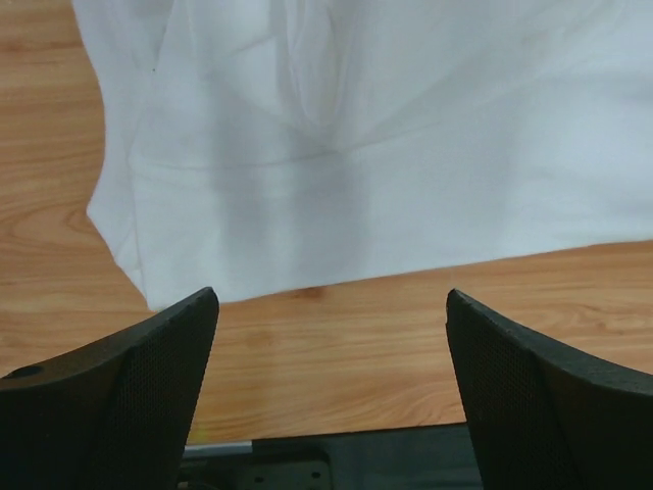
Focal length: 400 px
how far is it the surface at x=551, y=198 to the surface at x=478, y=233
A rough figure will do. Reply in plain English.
The surface at x=478, y=233 lies at a distance from the surface at x=551, y=198 of about 0.04m.

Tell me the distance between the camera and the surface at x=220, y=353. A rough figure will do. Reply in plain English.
The distance between the lens and the surface at x=220, y=353 is 0.25m.

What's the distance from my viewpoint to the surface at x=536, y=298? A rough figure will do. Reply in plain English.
The surface at x=536, y=298 has a depth from the camera of 0.24m.

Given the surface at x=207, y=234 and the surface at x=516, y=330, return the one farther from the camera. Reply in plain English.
Between the surface at x=207, y=234 and the surface at x=516, y=330, the one lying at greater depth is the surface at x=207, y=234.

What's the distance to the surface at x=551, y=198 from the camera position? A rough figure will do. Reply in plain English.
The image puts the surface at x=551, y=198 at a depth of 0.21m.

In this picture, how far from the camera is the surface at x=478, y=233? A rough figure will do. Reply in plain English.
In camera coordinates, the surface at x=478, y=233 has a depth of 0.22m.

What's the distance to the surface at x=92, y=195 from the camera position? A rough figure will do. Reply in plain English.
The estimated depth of the surface at x=92, y=195 from the camera is 0.20m.

